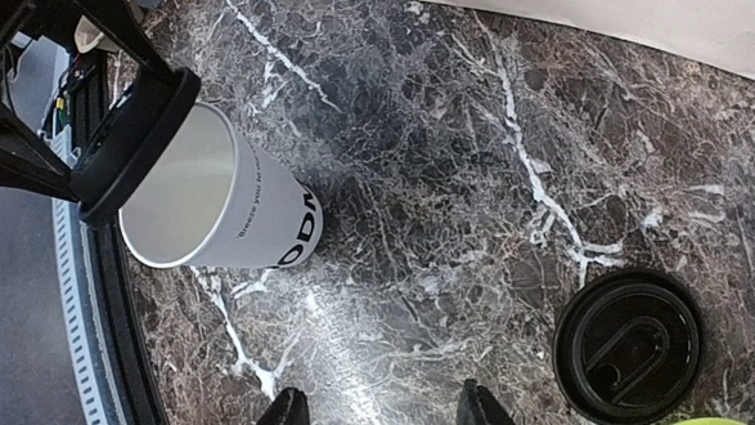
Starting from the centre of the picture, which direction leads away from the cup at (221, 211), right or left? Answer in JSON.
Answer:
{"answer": "right"}
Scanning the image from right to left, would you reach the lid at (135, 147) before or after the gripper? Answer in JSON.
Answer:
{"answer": "after"}
